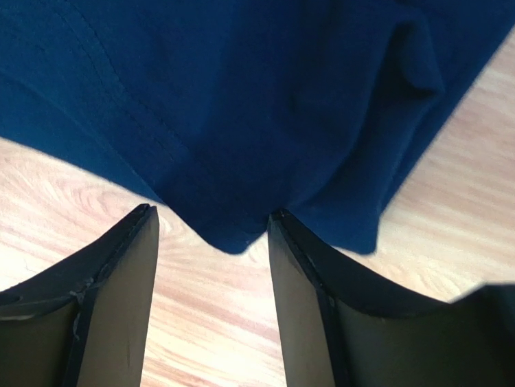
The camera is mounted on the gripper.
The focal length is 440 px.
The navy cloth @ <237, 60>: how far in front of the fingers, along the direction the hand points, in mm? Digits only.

40

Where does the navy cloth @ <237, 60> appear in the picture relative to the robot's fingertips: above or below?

above

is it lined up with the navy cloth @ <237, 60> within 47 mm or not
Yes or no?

yes

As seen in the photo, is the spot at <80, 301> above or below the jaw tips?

below

